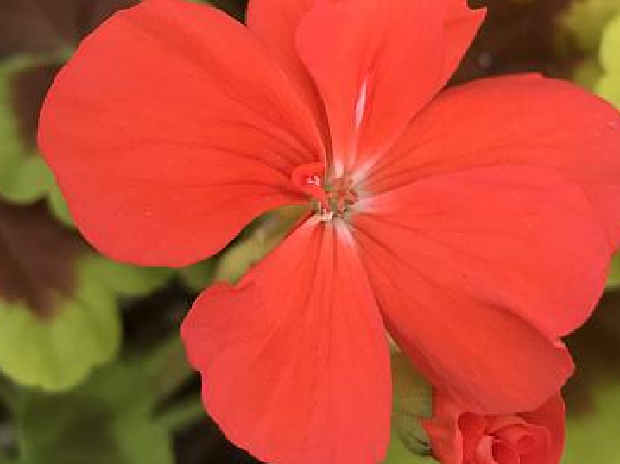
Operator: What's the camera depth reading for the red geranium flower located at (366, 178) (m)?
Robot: 0.166
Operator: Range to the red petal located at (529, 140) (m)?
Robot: 0.164
